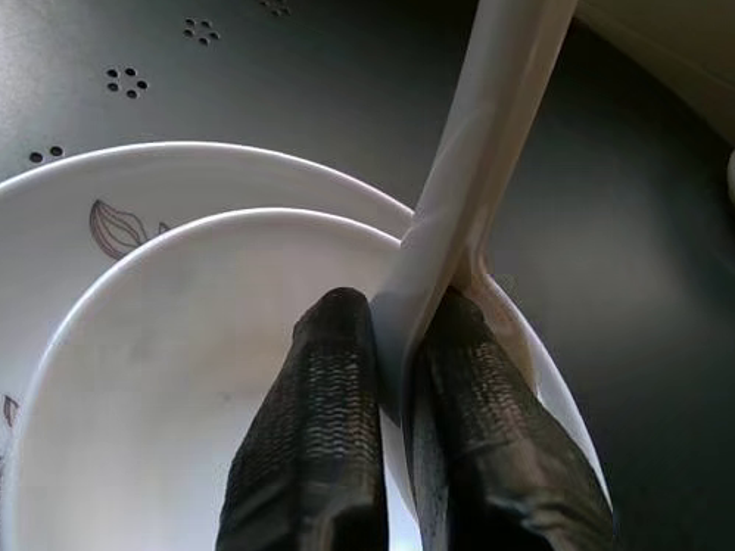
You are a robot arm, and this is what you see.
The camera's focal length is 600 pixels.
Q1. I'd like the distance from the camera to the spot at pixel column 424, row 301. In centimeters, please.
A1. 7.9 centimeters from the camera.

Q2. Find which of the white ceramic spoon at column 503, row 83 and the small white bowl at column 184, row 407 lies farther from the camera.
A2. My answer is the small white bowl.

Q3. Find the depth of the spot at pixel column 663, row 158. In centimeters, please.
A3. 40.8 centimeters or so.

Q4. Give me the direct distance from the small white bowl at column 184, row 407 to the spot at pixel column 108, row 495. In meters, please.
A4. Around 0.028 meters.

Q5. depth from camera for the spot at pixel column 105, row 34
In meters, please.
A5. Maybe 0.230 meters.

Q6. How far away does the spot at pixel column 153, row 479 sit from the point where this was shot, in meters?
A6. Approximately 0.135 meters.

